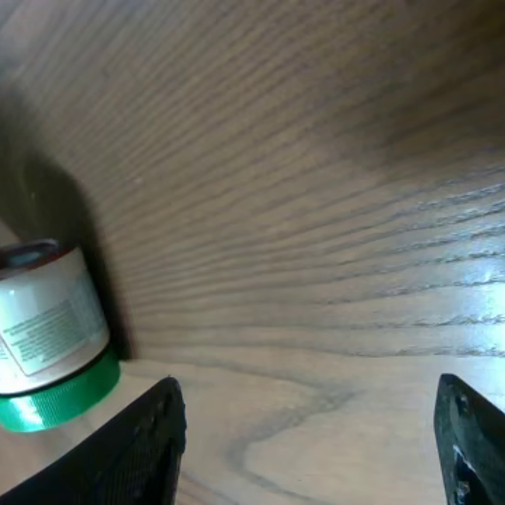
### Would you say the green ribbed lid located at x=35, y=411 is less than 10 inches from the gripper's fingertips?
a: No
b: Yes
b

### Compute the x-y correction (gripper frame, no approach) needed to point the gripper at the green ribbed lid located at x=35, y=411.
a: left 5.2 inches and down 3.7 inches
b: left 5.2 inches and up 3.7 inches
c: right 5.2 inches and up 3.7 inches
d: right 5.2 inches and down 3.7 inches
a

